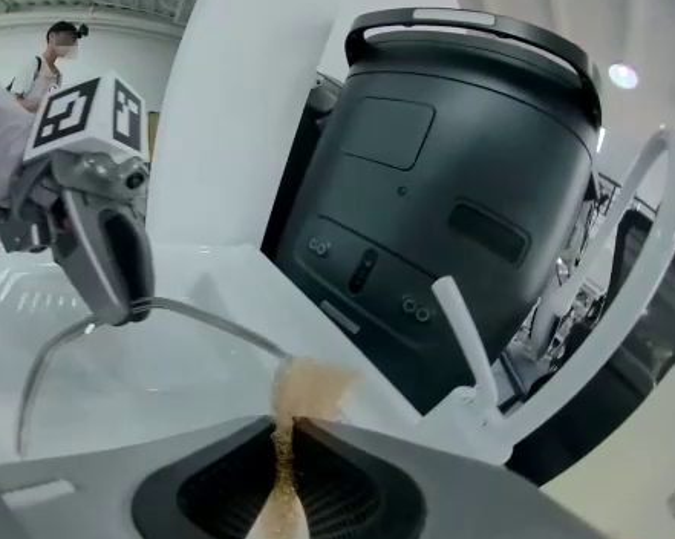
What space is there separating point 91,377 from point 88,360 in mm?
23

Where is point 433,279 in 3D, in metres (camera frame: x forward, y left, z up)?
(0.375, -0.157, -0.014)

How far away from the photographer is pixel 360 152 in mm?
437

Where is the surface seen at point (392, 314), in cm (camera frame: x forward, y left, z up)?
(41.1, -9.9, -7.8)

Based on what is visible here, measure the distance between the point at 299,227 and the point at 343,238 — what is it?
0.13 m

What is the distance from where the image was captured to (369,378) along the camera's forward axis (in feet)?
0.80

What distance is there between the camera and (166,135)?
0.28 metres

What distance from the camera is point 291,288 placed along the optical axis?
35.6 cm

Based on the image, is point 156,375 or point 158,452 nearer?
point 158,452

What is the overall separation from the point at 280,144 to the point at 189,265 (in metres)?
0.29

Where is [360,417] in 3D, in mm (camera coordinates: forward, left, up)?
(214, -29, -152)

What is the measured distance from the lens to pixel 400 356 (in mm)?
404

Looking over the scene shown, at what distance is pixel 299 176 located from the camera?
0.60 metres

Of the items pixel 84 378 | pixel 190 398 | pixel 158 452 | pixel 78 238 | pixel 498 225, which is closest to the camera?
pixel 158 452

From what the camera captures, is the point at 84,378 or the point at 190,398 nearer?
the point at 84,378

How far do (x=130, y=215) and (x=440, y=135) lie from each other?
1.431 feet

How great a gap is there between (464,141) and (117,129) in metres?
0.43

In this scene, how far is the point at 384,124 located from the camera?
405 millimetres

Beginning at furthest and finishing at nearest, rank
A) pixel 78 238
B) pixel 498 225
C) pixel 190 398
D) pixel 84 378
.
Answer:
pixel 498 225 > pixel 190 398 > pixel 84 378 > pixel 78 238

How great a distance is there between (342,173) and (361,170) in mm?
46

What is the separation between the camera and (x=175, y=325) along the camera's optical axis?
0.868 ft

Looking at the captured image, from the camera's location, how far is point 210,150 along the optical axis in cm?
34.0
